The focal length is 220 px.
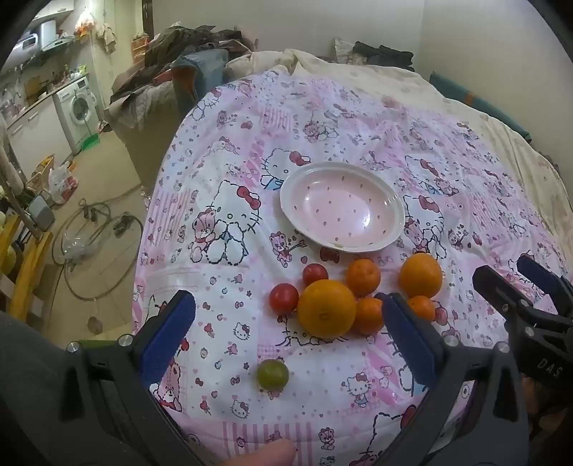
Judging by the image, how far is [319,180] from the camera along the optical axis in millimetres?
384

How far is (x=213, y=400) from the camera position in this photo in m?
0.15

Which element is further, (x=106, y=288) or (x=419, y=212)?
(x=106, y=288)

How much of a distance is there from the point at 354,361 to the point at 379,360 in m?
0.03

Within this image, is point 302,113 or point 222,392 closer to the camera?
point 222,392

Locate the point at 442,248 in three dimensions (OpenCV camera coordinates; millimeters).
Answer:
(258, 31, 303)

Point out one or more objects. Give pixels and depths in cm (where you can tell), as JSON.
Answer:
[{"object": "empty pink plate", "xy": [342, 206], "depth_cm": 35.6}, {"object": "green fruit", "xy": [272, 374], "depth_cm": 16.6}, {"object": "sheet", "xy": [222, 323], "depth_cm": 20.7}, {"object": "washing machine", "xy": [77, 108]}]

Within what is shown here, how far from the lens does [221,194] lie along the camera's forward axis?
1.019 ft

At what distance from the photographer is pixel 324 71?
0.76 meters

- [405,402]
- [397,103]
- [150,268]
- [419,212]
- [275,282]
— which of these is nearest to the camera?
[405,402]

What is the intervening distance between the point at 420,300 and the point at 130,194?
1.38 meters

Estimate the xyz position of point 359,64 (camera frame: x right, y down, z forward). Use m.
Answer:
(0.497, -1.143, 1.148)

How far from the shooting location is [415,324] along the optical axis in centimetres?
7.1

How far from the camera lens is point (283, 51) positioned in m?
1.15

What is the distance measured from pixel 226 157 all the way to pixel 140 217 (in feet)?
2.79

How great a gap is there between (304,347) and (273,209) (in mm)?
195

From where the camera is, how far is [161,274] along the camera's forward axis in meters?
0.26

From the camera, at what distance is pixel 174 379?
0.539ft
